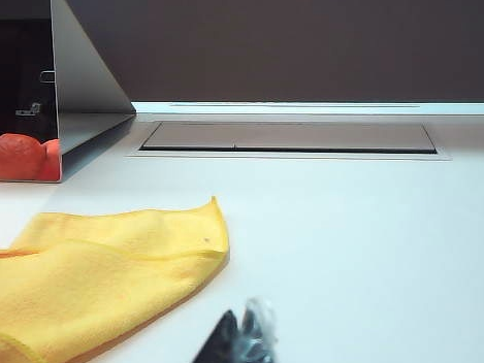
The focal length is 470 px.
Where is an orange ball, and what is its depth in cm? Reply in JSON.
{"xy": [17, 156], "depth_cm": 51.8}
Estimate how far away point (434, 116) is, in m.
0.691
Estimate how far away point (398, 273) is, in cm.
37.1
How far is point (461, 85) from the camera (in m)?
0.675
